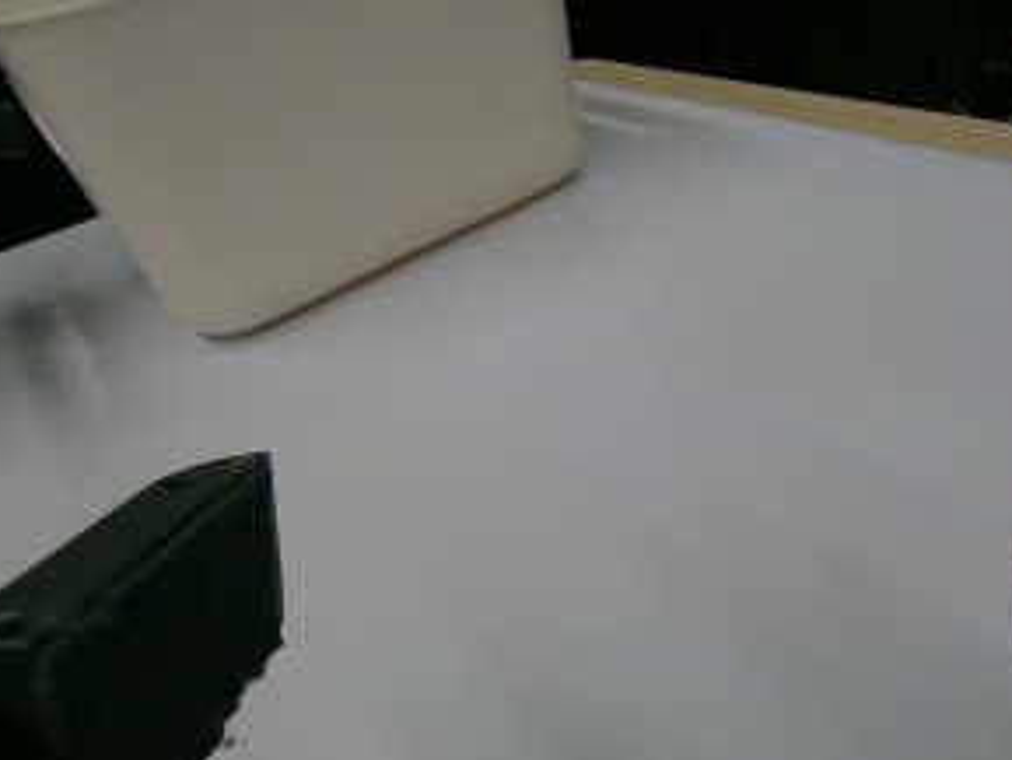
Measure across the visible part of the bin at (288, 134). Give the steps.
Physical span ≈ 23.7 cm
Opposite edges: (71, 168), (572, 168)
Span in pixels = 572 − 71 = 501 px
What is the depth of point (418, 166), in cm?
36.9
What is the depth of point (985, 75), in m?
1.30
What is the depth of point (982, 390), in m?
0.24
